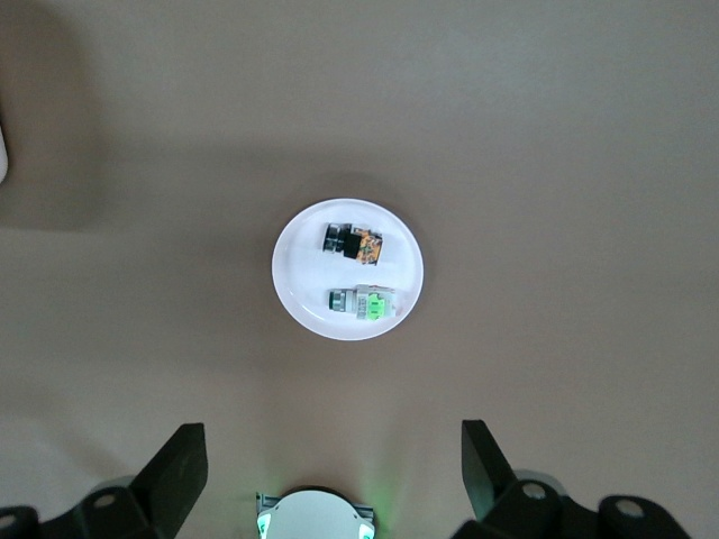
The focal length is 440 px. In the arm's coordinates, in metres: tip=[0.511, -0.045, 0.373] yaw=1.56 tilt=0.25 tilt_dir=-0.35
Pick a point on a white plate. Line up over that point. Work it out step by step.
White plate: at (306, 272)
Spot straight below the gripper: (375, 214)
Error right in the picture ≈ -0.087 m
Error up in the picture ≈ -0.075 m
Picture right, in the arm's axes = (cos(yaw), sin(yaw)) = (cos(1.56), sin(1.56)) = (0.011, 1.000)
Picture up, in the arm's axes = (-sin(yaw), cos(yaw)) = (-1.000, 0.011)
Move = error right × picture right + error up × picture up = -0.087 × (0.011, 1.000) + (-0.075) × (-1.000, 0.011) = (0.074, -0.088) m
New position = tip + move = (0.511, -0.045) + (0.074, -0.088) = (0.585, -0.133) m
Length of the move = √(0.074² + (-0.088)²) = 0.115 m
Lined up already (within 0.02 m)? 0.115 ≥ 0.02, so no
